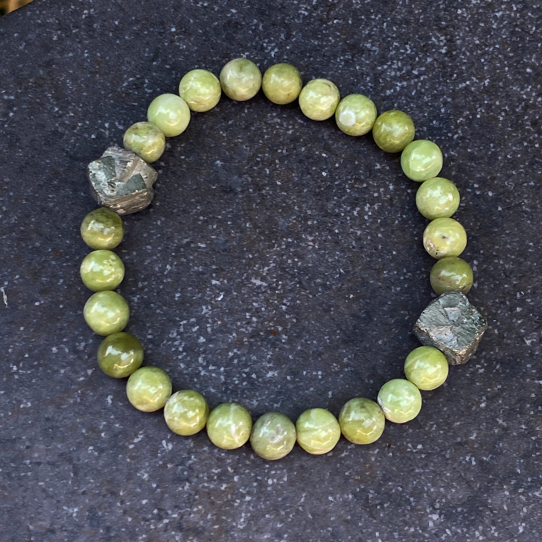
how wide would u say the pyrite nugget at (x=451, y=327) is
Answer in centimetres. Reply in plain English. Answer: To fit around the pyrite nugget at (x=451, y=327), the fingers should spread 1.2 cm.
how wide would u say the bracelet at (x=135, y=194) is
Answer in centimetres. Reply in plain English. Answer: To fit around the bracelet at (x=135, y=194), the fingers should spread 7.3 cm.
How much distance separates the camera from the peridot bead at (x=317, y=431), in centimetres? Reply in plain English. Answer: From the viewpoint of this photo, the peridot bead at (x=317, y=431) is 14.3 cm away.
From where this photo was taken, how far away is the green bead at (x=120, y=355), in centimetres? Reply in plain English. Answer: The green bead at (x=120, y=355) is at a depth of 14.4 cm.
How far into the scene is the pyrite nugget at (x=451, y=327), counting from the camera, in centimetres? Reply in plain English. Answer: The range from the camera to the pyrite nugget at (x=451, y=327) is 14.4 cm.
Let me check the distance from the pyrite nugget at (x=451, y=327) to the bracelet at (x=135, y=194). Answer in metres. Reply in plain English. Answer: The vector from the pyrite nugget at (x=451, y=327) to the bracelet at (x=135, y=194) has a length of 0.061 m.
